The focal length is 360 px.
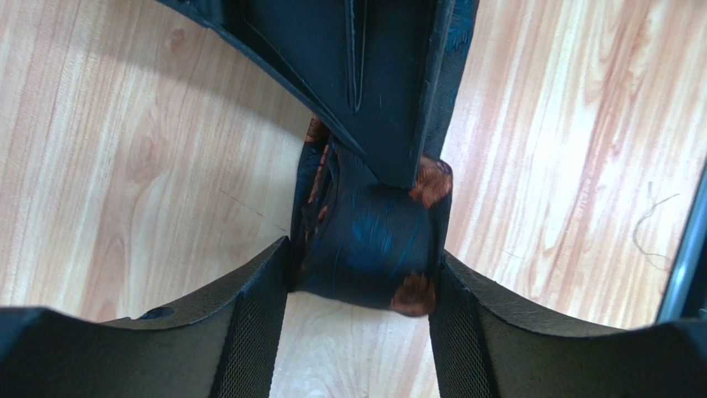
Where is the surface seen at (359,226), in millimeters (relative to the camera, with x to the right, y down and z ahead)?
(0, 8, 114)

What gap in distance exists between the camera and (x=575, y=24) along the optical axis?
16.8 centimetres

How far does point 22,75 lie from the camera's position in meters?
0.135

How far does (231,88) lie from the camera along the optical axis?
0.147 m

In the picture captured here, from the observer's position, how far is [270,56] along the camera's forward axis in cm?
10.4

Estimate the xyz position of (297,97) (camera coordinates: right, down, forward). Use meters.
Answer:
(-0.019, -0.033, 0.111)

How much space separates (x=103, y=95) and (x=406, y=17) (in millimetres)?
123

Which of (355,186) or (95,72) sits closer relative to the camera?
(355,186)

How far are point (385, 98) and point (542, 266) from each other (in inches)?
4.97

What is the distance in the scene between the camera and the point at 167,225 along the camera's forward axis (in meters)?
0.148

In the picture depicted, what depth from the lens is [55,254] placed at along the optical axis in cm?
14.2

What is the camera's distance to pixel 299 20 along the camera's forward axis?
0.098 metres

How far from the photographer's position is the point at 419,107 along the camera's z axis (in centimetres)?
10.5

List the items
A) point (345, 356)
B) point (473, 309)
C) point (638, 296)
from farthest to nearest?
point (638, 296)
point (345, 356)
point (473, 309)

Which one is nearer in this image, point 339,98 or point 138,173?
point 339,98

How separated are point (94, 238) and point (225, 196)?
0.054 m

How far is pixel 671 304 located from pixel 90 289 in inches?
11.17
